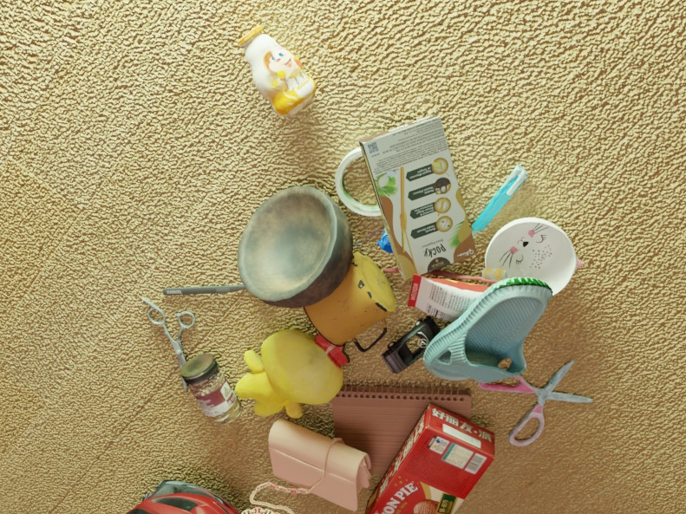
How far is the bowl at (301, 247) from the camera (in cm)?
104.4
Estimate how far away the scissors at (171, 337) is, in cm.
122.2
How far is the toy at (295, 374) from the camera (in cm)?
117.5
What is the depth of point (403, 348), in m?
1.11
